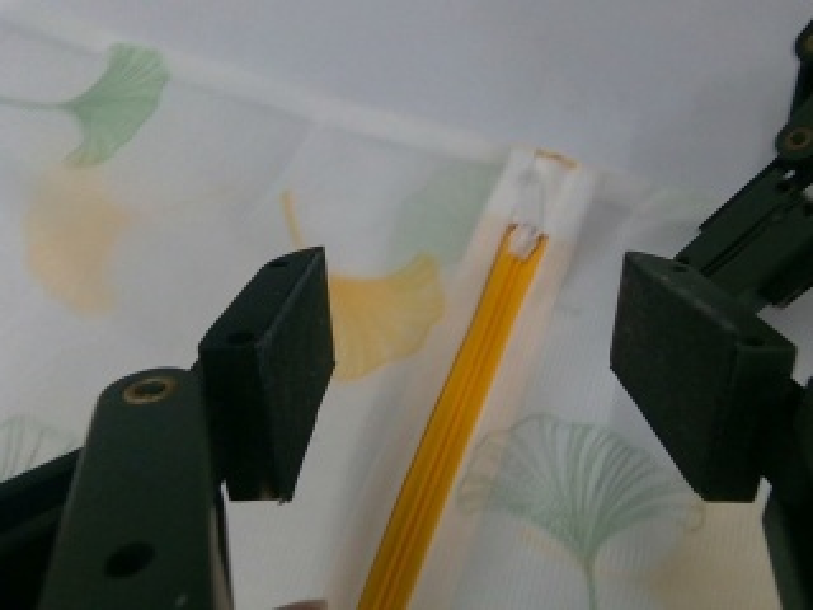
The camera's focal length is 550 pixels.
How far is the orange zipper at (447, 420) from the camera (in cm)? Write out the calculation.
Actual size ~ 1.1 cm
Endpoints: (431, 414), (474, 430)
Apparent size = sqrt((474 - 431)**2 + (430 - 414)**2) = 46 px
Depth = focal length * actual size / apparent size = 550 * 1.1 / 46 = 13.2 cm
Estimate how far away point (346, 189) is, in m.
0.168
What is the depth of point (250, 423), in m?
0.077
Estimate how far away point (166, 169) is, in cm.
17.2
